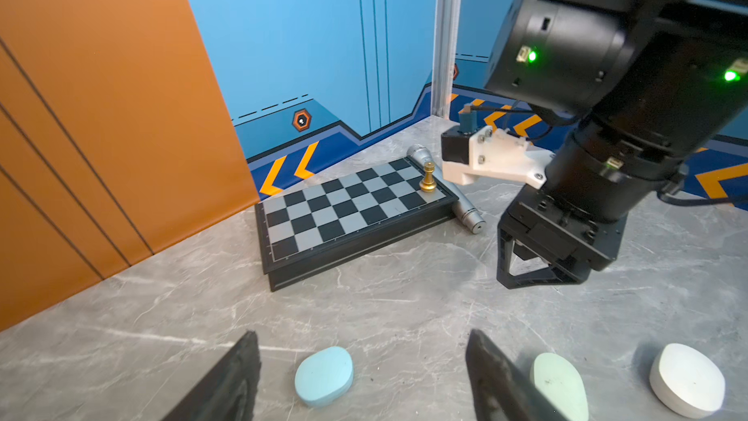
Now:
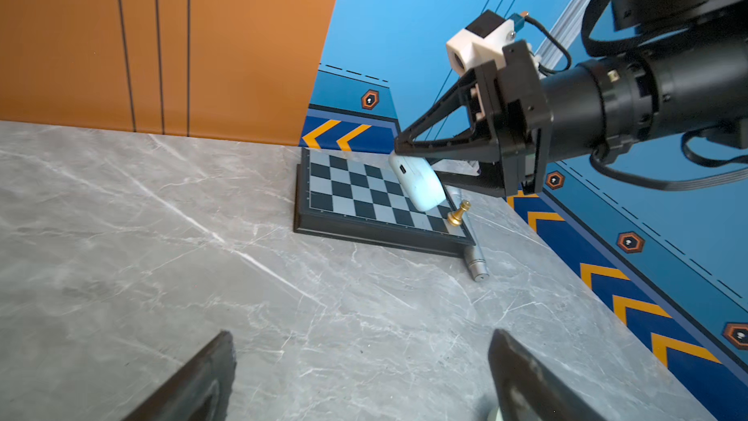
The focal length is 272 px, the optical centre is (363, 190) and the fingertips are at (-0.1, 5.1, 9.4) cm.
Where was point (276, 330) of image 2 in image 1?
[277, 405]
